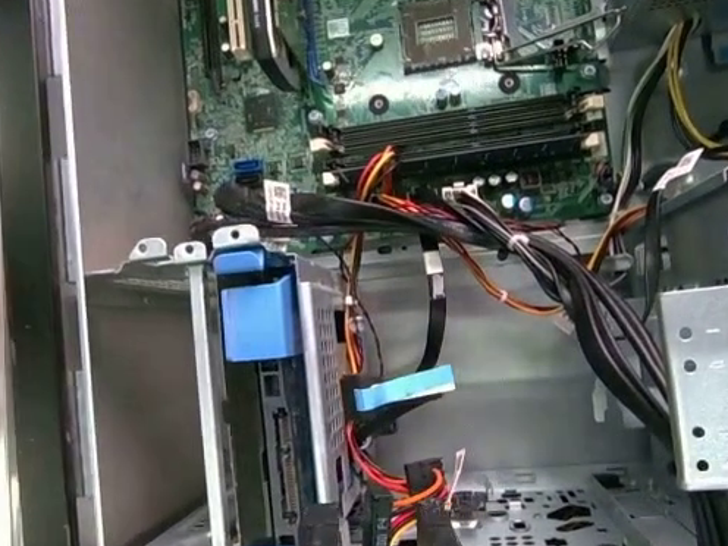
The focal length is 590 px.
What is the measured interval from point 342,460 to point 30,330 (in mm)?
130

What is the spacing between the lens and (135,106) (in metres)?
0.31

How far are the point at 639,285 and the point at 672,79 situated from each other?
10.7cm

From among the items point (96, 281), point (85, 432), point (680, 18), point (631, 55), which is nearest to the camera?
point (85, 432)

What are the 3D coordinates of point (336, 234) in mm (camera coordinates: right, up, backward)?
(-13, 18, -282)

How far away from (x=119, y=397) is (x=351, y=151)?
0.601 feet

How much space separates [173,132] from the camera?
0.35 metres

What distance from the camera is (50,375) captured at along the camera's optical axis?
195 mm

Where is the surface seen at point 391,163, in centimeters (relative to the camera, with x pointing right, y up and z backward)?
(1.3, 5.2, -28.3)

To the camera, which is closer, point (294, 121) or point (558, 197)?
point (558, 197)

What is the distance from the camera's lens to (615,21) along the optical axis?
1.028 ft

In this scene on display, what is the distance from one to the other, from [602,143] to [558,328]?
0.10 m

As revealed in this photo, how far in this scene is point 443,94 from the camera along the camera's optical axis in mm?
337

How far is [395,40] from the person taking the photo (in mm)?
350

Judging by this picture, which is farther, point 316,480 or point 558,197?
point 558,197

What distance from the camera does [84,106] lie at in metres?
0.26

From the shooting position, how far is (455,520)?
28.9 cm
